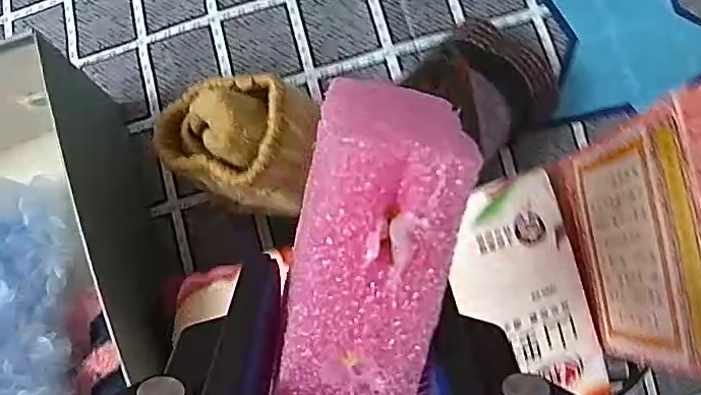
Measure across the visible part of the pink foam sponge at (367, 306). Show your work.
Physical span ≈ 2.0 cm
Endpoints: (288, 289), (435, 321)
Span in pixels = √((435 - 288)² + (321 - 289)²) = 150 px
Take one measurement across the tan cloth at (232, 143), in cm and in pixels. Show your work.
Physical span ≈ 4.5 cm
Endpoints: (222, 196), (246, 77)
Span in pixels = √((246 - 222)² + (196 - 77)²) = 121 px
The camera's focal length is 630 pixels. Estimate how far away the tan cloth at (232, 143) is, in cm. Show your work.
Distance = focal length · physical span / span in pixels = 630 · 4.5 / 121 = 23.4 cm
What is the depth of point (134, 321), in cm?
19.8
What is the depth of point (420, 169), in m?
0.07
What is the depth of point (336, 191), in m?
0.08
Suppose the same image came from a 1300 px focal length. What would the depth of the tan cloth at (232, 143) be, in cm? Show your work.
Distance = focal length · physical span / span in pixels = 1300 · 4.5 / 121 = 48.3 cm
